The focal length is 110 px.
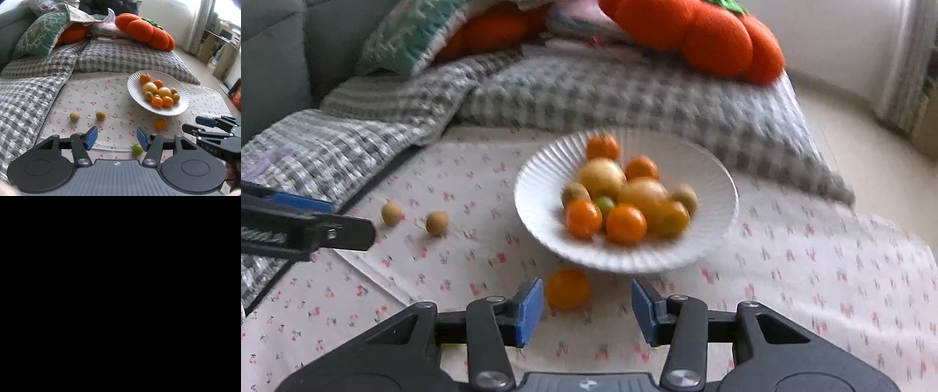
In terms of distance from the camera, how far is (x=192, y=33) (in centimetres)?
153.5

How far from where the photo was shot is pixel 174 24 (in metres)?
1.687

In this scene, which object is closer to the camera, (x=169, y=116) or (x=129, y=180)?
(x=129, y=180)

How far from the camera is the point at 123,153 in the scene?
245mm

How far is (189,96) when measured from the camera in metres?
0.403

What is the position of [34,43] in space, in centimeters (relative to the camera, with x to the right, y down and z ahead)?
(-37.4, -27.1, 34.9)

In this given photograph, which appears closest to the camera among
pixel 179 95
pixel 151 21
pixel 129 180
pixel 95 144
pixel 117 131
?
pixel 129 180

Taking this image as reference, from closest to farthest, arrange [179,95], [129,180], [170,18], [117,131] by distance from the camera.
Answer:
[129,180] → [117,131] → [179,95] → [170,18]

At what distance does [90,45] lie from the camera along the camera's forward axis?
0.501 meters

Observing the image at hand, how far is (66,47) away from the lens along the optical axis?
1.497 ft

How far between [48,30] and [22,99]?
32.9 cm

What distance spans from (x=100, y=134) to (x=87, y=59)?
301mm

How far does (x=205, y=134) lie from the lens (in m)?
0.133

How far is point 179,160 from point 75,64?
1.536 feet

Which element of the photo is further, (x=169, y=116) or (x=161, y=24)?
(x=161, y=24)

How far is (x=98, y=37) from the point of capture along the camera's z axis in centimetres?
52.4

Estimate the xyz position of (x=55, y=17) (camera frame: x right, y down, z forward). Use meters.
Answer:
(-0.296, -0.415, 0.363)

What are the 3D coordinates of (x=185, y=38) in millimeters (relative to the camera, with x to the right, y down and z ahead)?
(1502, -1421, 1839)

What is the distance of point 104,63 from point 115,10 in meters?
0.833

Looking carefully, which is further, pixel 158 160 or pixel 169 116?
pixel 169 116

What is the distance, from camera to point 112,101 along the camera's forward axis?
34.9 centimetres

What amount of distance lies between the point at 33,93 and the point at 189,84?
0.623 metres

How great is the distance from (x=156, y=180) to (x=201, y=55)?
8.657ft
